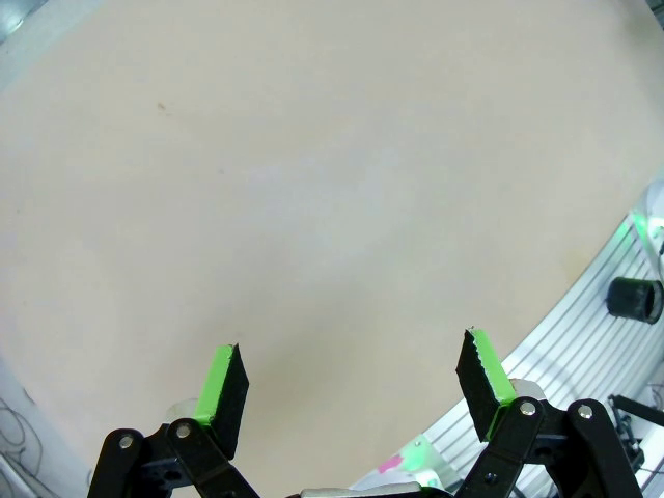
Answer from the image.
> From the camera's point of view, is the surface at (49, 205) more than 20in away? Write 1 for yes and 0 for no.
0
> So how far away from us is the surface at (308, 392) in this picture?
14.0in.
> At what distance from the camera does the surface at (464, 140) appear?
14.9in.
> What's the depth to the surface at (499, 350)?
15.2in.
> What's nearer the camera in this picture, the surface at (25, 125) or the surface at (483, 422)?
The surface at (483, 422).
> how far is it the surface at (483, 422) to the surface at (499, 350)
12.7in.
